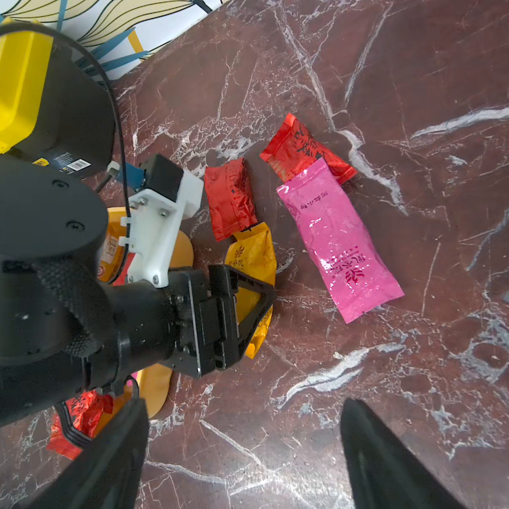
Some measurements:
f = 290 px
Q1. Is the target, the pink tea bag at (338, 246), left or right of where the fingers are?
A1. right

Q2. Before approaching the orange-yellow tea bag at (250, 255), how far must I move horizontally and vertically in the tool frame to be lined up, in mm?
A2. right: 6 millimeters, then down: 39 millimeters

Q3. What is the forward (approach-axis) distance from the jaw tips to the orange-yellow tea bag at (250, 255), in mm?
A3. 181 millimeters

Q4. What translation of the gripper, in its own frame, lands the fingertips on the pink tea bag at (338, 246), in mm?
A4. right: 84 millimeters, then down: 23 millimeters, then forward: 167 millimeters

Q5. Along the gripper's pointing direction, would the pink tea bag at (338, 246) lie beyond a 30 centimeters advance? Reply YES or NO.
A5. NO

